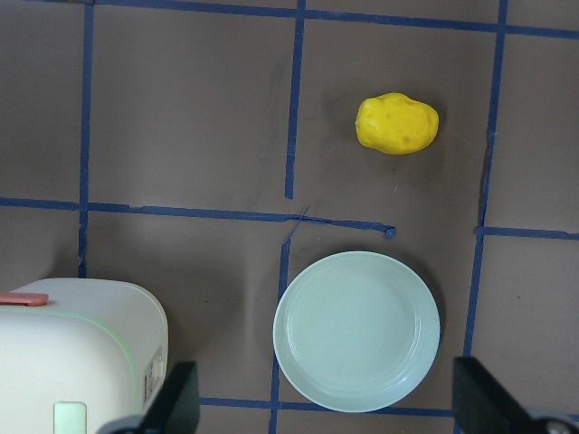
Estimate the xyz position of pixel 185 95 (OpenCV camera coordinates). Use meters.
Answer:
(-0.128, -0.138, 0.487)

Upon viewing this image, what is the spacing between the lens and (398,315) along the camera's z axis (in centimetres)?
50.7

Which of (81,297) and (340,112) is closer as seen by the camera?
(81,297)

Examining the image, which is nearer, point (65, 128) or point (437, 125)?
point (437, 125)

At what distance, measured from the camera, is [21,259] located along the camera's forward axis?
504 millimetres

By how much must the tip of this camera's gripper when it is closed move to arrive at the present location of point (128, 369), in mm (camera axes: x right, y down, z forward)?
(-153, 72, 196)

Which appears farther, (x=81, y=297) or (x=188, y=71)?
(x=188, y=71)

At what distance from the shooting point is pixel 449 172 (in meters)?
0.501

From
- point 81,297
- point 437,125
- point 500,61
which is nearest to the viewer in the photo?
point 81,297

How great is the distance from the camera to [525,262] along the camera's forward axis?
0.513 m

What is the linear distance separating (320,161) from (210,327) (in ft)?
0.801

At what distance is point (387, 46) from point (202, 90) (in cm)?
22.1

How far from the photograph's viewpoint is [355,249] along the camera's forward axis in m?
0.508

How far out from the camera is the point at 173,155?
1.619 feet

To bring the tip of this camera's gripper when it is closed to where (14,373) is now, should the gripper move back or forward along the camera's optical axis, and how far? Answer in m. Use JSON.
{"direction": "forward", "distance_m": 0.169}

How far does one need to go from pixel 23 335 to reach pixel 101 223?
189 mm

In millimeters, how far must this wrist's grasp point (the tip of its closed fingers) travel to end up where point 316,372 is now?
374

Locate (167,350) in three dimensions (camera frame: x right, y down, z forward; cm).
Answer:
(-15.0, 16.0, 49.1)

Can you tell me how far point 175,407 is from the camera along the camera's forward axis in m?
0.119

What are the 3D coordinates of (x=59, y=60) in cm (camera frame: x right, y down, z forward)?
(-27.2, -17.8, 48.1)

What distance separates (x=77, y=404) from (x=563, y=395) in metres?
0.560

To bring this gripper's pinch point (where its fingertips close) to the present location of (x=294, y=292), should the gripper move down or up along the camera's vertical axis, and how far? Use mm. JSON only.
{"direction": "down", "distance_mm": 33}

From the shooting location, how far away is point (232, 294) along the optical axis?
0.511 metres

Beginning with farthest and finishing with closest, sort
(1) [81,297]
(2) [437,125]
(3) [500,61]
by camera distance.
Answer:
(3) [500,61] → (2) [437,125] → (1) [81,297]

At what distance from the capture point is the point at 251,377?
1.713ft

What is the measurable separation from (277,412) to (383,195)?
30.3 centimetres
